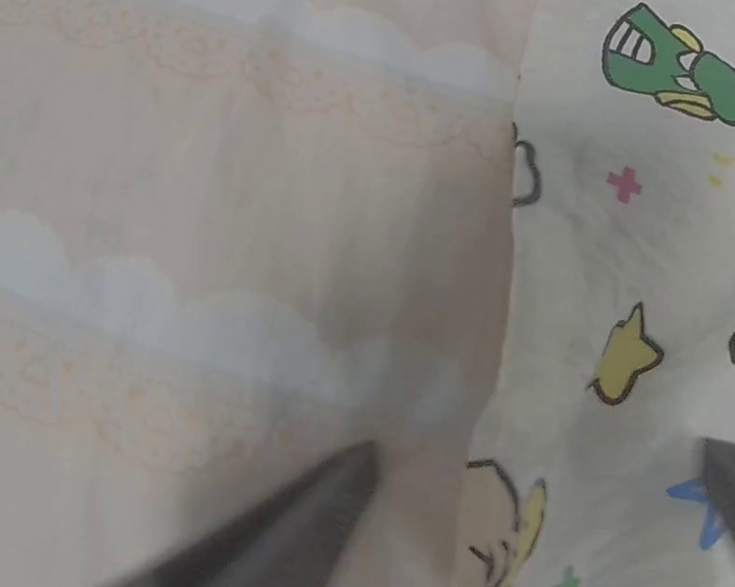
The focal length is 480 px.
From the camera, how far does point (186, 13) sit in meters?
0.11

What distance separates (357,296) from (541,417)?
0.143ft

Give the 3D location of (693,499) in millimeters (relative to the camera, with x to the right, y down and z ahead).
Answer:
(66, 48, 86)

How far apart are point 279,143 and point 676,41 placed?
0.11 meters

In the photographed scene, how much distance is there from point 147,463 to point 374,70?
97 mm

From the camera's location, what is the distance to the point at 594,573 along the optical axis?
0.09m

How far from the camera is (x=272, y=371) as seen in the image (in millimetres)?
96

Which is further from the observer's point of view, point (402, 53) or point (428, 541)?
point (402, 53)

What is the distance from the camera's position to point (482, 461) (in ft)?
0.30

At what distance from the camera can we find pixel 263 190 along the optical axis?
0.10m

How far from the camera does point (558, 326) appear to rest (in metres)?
0.10

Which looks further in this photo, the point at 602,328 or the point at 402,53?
the point at 402,53

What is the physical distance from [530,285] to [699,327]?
0.133ft

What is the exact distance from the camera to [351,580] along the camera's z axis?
0.09 m

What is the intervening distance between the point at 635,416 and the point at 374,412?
0.05m

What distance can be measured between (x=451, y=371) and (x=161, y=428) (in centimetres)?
5.6

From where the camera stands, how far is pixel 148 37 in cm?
11.1

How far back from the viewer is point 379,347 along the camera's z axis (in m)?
0.10

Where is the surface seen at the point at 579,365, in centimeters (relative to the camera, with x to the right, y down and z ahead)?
(4.2, 1.6, 9.2)

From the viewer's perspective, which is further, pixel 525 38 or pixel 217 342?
pixel 525 38

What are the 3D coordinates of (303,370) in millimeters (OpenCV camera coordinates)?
(-12, 14, 96)
